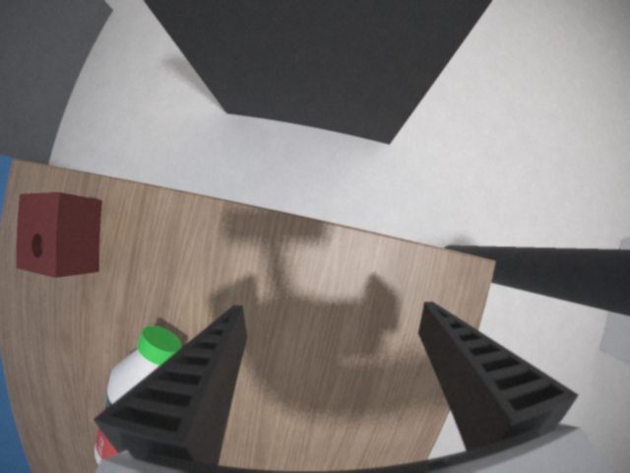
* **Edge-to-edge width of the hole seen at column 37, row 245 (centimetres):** 1.9 cm
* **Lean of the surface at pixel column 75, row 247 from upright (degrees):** 0 deg
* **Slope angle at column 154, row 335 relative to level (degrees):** 90 deg
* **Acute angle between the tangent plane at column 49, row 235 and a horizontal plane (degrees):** 0 deg
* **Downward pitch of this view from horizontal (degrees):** 89 deg
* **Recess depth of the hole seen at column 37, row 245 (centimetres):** 1.1 cm
